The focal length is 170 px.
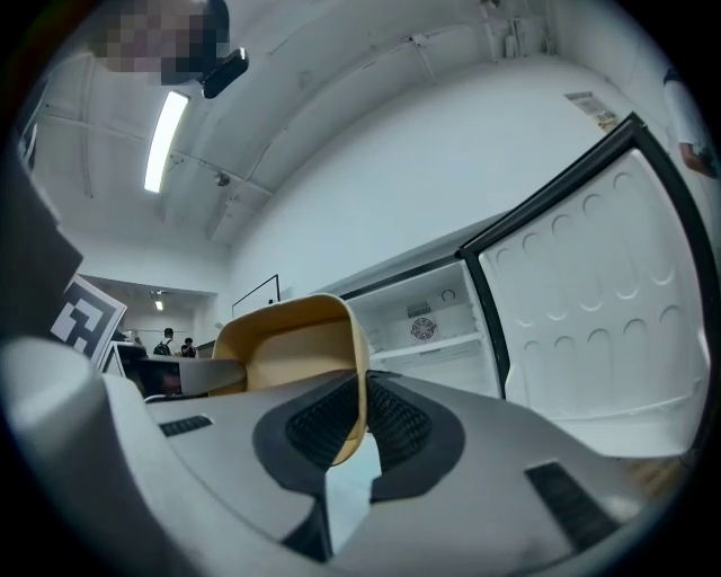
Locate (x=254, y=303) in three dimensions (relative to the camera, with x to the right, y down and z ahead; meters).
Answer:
(-1.118, 0.179, 1.610)

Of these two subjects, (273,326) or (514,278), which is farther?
(514,278)

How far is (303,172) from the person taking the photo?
5.615ft

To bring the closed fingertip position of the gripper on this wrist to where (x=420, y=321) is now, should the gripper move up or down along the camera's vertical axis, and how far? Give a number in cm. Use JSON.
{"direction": "down", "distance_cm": 7.8}

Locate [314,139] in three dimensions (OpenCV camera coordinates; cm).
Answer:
(-50.2, -162.4, 148.9)

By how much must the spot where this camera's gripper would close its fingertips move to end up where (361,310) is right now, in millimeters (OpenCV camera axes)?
(9, 33, 500)

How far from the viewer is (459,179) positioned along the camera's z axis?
2.767ft

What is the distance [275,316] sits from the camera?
0.494ft

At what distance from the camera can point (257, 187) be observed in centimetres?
186.4

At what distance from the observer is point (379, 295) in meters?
0.531

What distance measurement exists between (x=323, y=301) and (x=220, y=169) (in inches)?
98.28

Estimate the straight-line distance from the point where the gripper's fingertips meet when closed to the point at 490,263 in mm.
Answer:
334

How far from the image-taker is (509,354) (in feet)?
0.820

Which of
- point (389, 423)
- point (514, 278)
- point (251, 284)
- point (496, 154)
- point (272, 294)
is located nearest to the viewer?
point (389, 423)

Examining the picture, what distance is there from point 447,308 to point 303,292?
1.171 m

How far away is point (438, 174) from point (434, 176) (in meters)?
0.033

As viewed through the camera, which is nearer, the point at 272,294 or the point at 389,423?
the point at 389,423

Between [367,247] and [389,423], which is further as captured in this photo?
[367,247]

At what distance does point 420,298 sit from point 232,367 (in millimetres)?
604

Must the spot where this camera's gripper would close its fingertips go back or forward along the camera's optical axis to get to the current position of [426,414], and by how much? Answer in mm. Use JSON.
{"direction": "back", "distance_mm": 51}

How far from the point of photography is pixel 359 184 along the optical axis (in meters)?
1.236

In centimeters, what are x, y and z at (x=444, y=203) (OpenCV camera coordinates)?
(49.4, -49.1, 88.4)

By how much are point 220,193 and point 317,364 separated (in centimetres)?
305.7

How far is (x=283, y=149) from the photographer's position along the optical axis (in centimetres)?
150.7

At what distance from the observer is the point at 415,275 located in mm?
442

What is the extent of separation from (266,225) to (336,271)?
147.2 centimetres

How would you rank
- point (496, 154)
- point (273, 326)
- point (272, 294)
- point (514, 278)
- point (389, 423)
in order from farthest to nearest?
point (272, 294) → point (496, 154) → point (514, 278) → point (273, 326) → point (389, 423)
